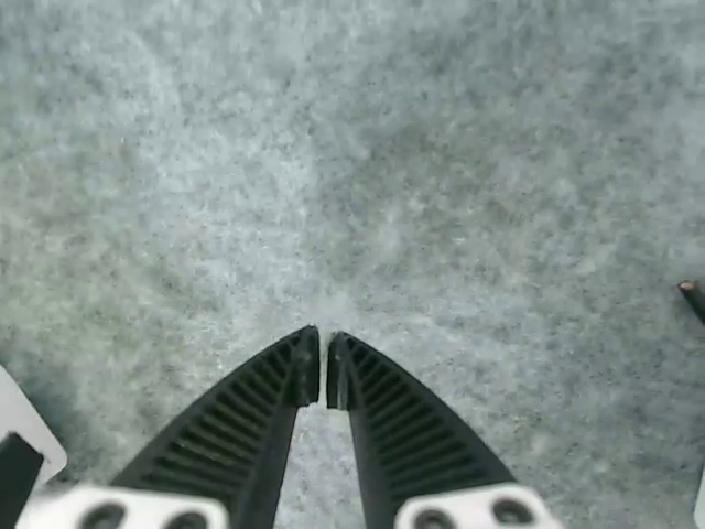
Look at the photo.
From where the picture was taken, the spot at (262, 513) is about 85 mm away.
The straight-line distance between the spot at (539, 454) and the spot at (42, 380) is 156 mm.
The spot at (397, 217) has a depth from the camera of 139 mm.
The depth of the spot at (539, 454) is 153 mm.
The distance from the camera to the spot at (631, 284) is 140 mm.
